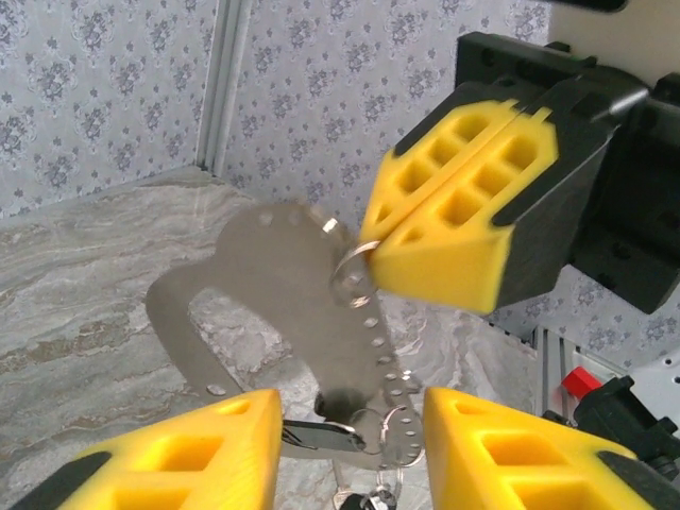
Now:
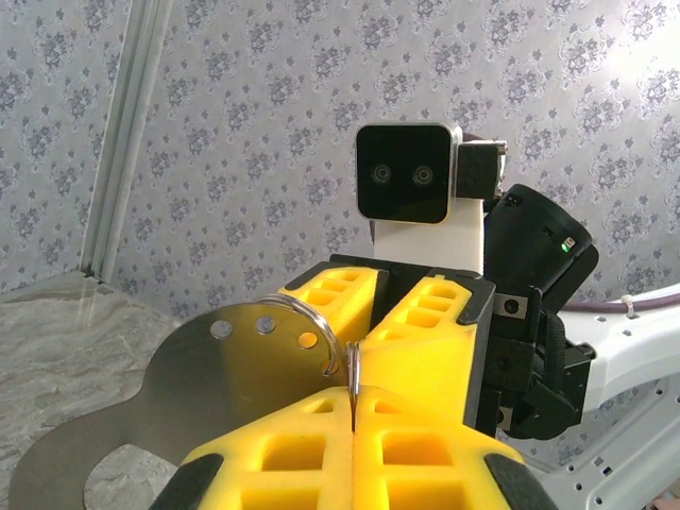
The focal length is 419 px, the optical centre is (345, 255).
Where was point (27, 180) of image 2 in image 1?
[151, 74]
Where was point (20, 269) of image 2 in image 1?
[150, 159]
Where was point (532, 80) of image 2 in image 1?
out of view
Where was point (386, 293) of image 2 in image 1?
moved
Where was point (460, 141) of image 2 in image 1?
moved
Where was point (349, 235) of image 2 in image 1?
hidden
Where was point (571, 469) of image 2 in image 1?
[668, 362]
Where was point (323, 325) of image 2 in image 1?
moved
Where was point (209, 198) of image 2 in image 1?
[310, 93]
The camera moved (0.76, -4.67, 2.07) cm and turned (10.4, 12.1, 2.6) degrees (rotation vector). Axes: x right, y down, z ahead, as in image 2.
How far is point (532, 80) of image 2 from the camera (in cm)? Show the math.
Match in image 1: out of view, so can't triangulate
Depth ≈ 60.9 cm
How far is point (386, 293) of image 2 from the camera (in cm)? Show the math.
Match in image 1: it moved, so can't triangulate
Depth ≈ 17.1 cm
